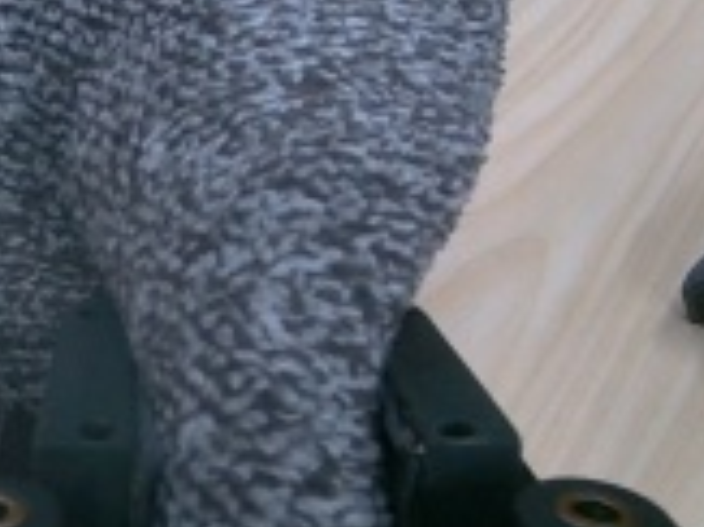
Query: depth check: point <481, 481> vs point <632, 123>, which is farther
Result: Point <632, 123>
Query: Tell me how far into the scene the grey fuzzy cloth at <205, 157> sits, measured from the camera. [centimeters] No need to be exact.
Result: 8 cm
Query: Which is closer: point <2, 123>, point <645, 174>?
Result: Point <2, 123>
Query: checking depth order, point <334, 53> or point <624, 321> nearer the camera?
Result: Point <334, 53>
Query: From the camera, how far is point <611, 317>? [centimeters] No need to be exact.
Result: 26 cm
